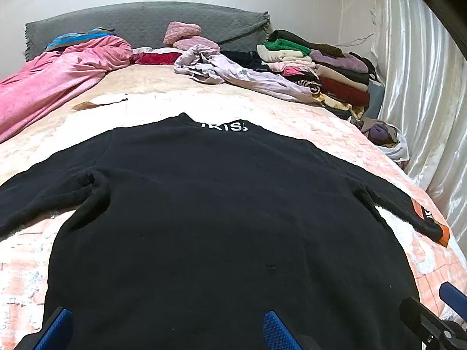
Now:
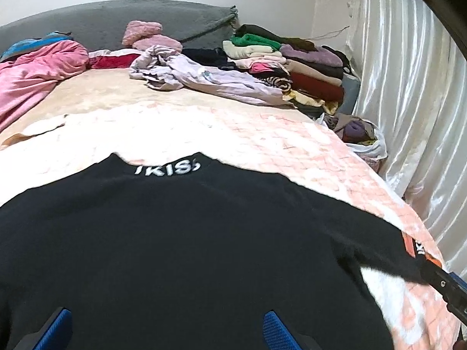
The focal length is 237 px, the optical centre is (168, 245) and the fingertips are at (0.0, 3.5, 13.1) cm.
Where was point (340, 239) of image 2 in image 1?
[355, 180]
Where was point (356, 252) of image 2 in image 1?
[368, 190]
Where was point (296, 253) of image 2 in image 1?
[321, 182]
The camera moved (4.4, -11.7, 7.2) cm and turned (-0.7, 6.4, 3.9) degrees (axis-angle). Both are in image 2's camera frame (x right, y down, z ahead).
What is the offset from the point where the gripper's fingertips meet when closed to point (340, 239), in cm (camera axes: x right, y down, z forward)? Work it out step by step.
Match in image 1: (355, 180)
Lens distortion: too large to triangulate
Depth ~ 23.6 cm
Right of the camera ~ 21.3 cm
Down from the camera ~ -0.8 cm
Offset = (right, down, depth) - fingertips = (21.3, -0.8, 23.6) - (0.0, 3.5, 13.1) = (21.3, -4.3, 10.5) cm
Would closing now pinch that exact spot? no
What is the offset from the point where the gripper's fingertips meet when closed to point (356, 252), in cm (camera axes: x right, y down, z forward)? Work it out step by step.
Match in image 1: (368, 190)
Lens distortion: too large to triangulate
Depth ~ 21.9 cm
Right of the camera ~ 22.8 cm
Down from the camera ~ 0.8 cm
Offset = (right, down, depth) - fingertips = (22.8, 0.8, 21.9) - (0.0, 3.5, 13.1) = (22.8, -2.7, 8.8) cm
Would closing now pinch that exact spot? no
